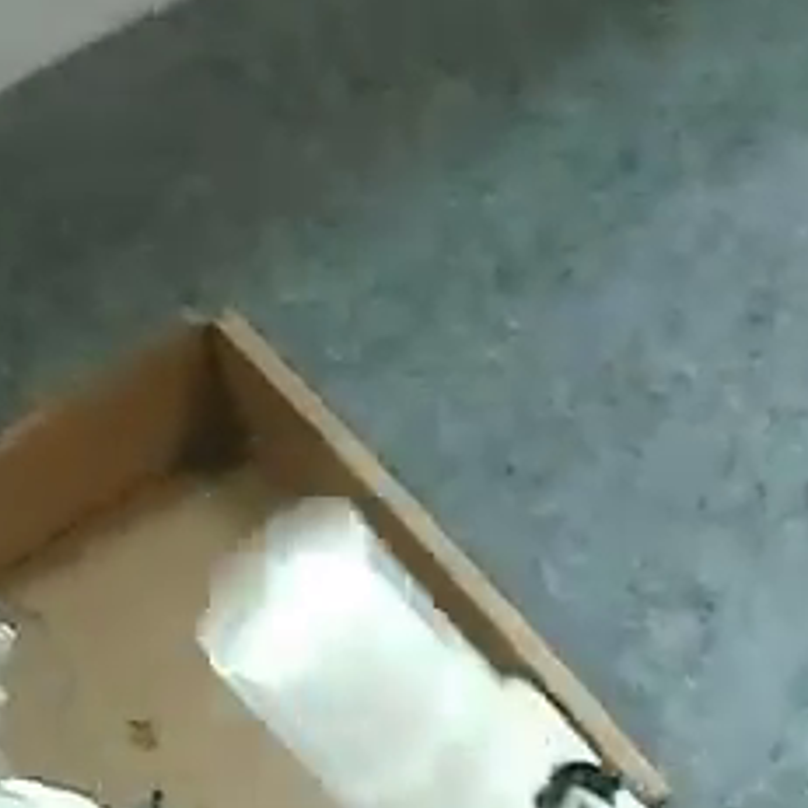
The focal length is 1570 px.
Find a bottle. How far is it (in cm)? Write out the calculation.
Location: (431, 750)
Endpoints: (337, 805), (488, 665)
Apparent span = sqrt((488 - 337)^2 + (805 - 665)^2) = 206 px
True span: about 1.9 cm
Distance from the camera = focal length * true span / apparent span = 1570 * 1.9 / 206 = 14.5 cm
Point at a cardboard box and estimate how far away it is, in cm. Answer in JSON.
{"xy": [96, 519], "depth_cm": 38.9}
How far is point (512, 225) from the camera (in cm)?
42.1
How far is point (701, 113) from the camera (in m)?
0.432
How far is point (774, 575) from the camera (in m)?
0.357
